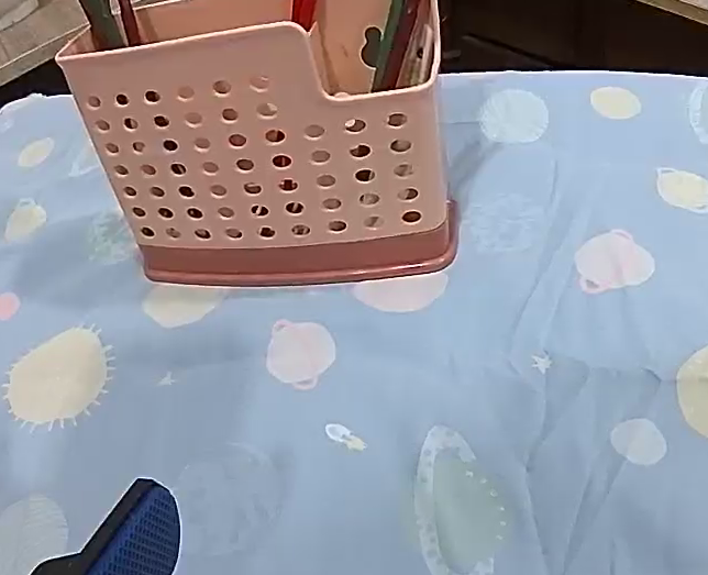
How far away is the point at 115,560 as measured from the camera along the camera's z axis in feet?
0.297

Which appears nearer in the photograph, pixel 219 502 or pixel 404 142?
pixel 219 502

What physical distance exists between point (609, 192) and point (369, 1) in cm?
17.2

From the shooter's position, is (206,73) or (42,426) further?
(42,426)

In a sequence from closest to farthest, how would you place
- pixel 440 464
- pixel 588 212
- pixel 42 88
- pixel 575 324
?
pixel 440 464 < pixel 575 324 < pixel 588 212 < pixel 42 88

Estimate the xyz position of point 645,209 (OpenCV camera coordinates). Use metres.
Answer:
(0.162, -0.044, 0.354)

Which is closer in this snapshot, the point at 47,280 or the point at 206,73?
the point at 206,73

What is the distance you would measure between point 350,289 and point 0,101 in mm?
492

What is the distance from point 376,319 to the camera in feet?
1.107

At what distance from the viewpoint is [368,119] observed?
0.301 meters

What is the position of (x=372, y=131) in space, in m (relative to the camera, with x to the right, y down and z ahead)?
(0.007, -0.071, 0.306)

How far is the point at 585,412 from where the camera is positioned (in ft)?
0.897

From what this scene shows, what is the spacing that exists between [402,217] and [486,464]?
0.437 ft

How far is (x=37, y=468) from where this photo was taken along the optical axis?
0.308 meters

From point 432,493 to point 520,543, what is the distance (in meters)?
0.042

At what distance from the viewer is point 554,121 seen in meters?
0.418

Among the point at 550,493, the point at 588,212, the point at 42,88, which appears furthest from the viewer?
the point at 42,88

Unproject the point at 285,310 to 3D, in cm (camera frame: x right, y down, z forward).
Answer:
(-3.6, 1.2, 35.3)

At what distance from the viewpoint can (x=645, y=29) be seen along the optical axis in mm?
678

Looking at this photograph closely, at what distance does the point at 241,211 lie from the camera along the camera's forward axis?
347 mm

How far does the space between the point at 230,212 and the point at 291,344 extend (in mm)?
77

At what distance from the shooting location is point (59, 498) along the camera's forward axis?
294mm

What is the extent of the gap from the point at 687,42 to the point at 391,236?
49.0 centimetres
